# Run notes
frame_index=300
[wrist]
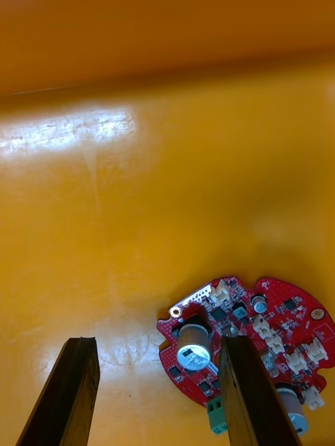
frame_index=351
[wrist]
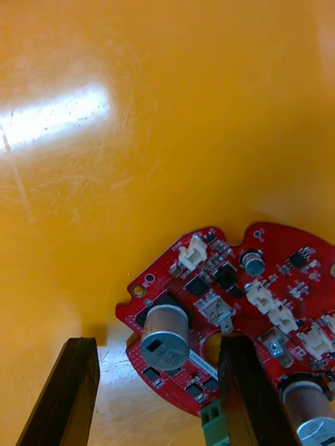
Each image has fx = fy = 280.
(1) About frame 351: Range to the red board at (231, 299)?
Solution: 9.8 cm
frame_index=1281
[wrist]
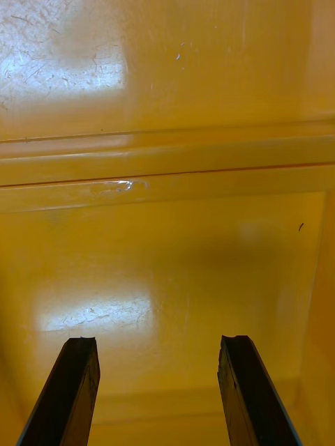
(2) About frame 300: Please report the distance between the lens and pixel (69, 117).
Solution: 12.6 cm
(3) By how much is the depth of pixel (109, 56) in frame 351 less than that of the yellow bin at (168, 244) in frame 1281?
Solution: 14.3 cm
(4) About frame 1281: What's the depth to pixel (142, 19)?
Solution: 17.8 cm
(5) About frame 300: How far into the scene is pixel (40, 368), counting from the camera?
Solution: 15.4 cm
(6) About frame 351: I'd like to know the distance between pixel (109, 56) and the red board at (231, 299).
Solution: 9.3 cm
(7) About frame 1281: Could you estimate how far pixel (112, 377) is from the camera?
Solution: 28.1 cm
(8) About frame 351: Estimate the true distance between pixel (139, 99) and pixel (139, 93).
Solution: 0.2 cm
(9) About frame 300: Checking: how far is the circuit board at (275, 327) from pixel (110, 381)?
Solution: 9.7 cm
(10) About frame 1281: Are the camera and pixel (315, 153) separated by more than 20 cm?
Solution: no
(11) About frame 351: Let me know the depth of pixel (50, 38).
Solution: 8.8 cm
